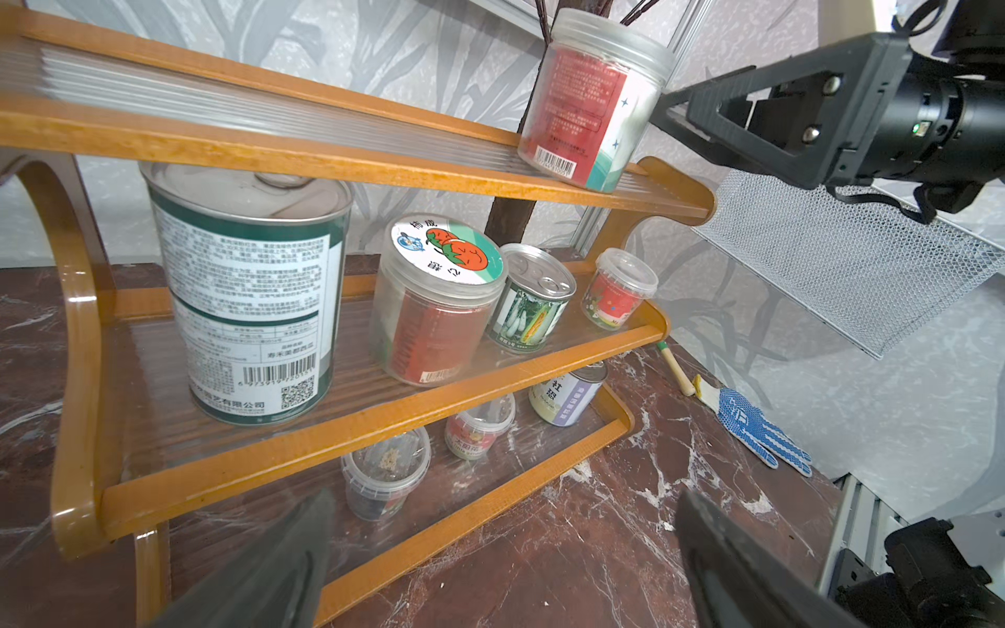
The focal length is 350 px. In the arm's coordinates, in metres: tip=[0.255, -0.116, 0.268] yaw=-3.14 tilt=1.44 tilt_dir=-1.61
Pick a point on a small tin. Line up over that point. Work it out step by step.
Small tin: pixel (539, 291)
Spot straight below the gripper: below the picture
Gap right in the picture ≈ 0.047 m
Gap up in the picture ≈ 0.194 m
Picture right, in the arm's axes = (cos(yaw), sin(yaw)) = (cos(-3.14), sin(-3.14)) = (-1.000, -0.002)
Picture up, in the arm's axes = (-sin(yaw), cos(yaw)) = (0.002, -1.000)
Move = gap right × picture right + gap up × picture up = 0.047 × (-1.000, -0.002) + 0.194 × (0.002, -1.000) = (-0.047, -0.194) m
Target = tip + move = (0.255, -0.116) + (-0.047, -0.194) = (0.208, -0.310) m
Distance to move = √((-0.047)² + (-0.194)²) = 0.200 m
Lined up already (within 0.02 m)? 0.200 ≥ 0.02, so no
